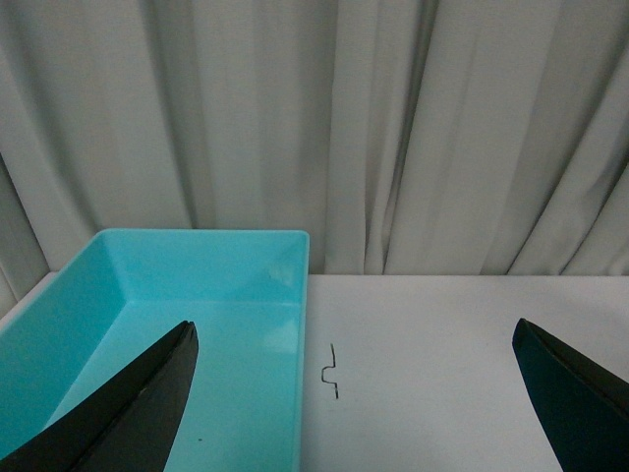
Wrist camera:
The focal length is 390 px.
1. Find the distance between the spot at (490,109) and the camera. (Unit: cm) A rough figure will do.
40 cm
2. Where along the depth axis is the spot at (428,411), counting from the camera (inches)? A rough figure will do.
14 in
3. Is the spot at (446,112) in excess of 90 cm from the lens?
no
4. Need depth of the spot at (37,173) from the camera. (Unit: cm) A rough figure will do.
45 cm
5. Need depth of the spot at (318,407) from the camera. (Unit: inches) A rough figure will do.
15 in
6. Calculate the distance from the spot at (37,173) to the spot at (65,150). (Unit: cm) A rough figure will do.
4 cm
